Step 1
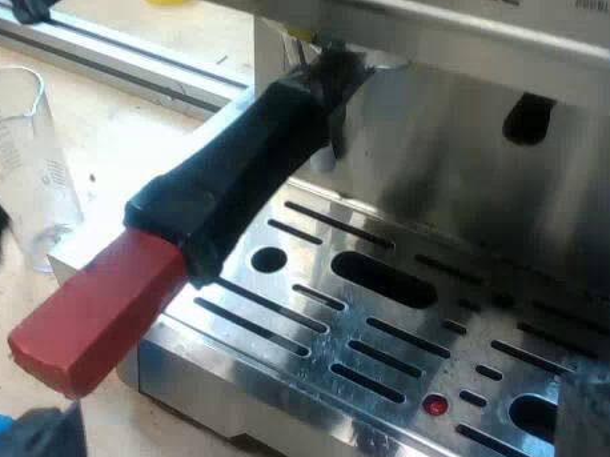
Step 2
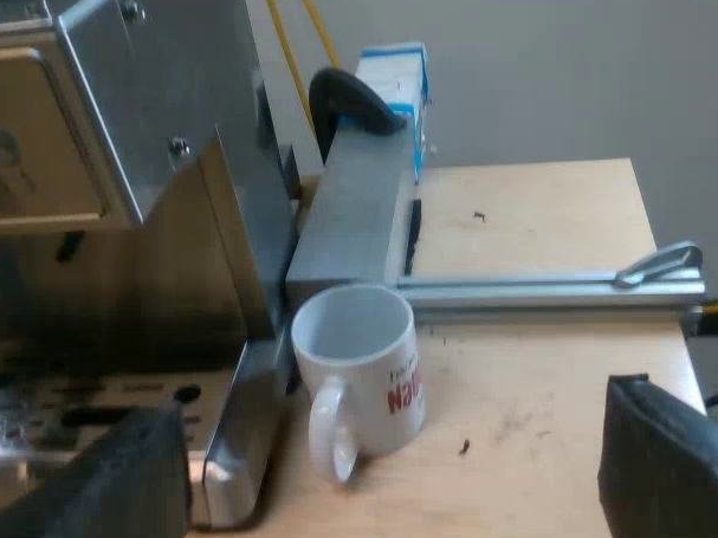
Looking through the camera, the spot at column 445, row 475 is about 0.474 meters away.
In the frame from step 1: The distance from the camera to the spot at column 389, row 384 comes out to 0.350 meters.
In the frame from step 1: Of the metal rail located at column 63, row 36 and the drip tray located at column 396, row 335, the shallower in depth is the drip tray.
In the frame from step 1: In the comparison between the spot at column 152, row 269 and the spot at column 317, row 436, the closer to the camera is the spot at column 152, row 269.
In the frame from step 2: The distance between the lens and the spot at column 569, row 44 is 1.089 meters.
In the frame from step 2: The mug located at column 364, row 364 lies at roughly 0.439 meters from the camera.
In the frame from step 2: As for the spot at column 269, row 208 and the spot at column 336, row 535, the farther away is the spot at column 269, row 208.
